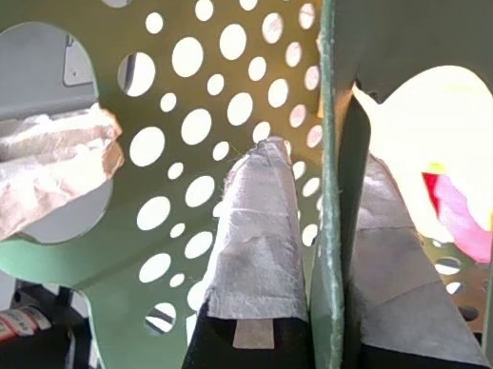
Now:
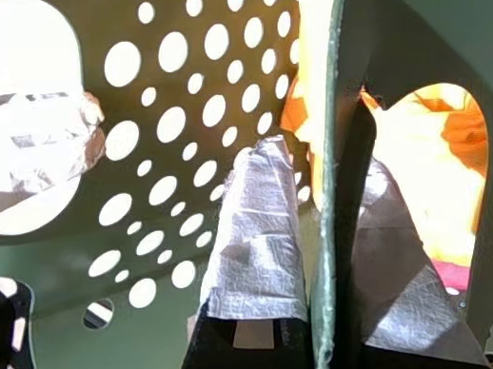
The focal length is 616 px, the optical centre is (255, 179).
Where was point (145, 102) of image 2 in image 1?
[165, 108]
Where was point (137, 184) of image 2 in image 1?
[171, 187]
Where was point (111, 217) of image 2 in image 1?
[151, 221]
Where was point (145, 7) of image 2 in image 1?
[153, 17]
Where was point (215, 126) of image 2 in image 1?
[244, 124]
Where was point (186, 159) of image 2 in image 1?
[217, 158]
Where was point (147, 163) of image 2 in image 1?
[177, 165]
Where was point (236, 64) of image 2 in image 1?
[257, 61]
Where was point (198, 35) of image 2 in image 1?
[212, 38]
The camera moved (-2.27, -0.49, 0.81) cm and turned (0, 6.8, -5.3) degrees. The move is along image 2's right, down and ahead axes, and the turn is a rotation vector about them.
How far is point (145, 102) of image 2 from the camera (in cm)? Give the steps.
Same point in image 1: (165, 108)
Lens distortion: small
Corrected for the turn = (165, 108) rotated by (0, -6.8, 5.3) degrees = (96, 95)
Shift in x = 96 - 145 = -49 px
Pixels from centre = 96 - 255 = -159 px
Depth = (focal length · move right - pixels from centre · move ahead) / shift = (616 · (-2.27) - (-159) · 0.81) / (-49) = (-1398.32 - (-128.79)) / (-49) = -1269.53 / (-49) = 25.9 cm
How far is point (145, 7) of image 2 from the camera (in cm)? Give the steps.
Same point in image 1: (153, 17)
Lens distortion: small
Corrected for the turn = (153, 17) rotated by (0, -6.8, 5.3) degrees = (92, 0)
Shift in x = 92 - 145 = -53 px
Pixels from centre = 92 - 255 = -163 px
Depth = (focal length · move right - pixels from centre · move ahead) / shift = (616 · (-2.27) - (-163) · 0.81) / (-53) = (-1398.32 - (-132.03)) / (-53) = -1266.29 / (-53) = 23.9 cm
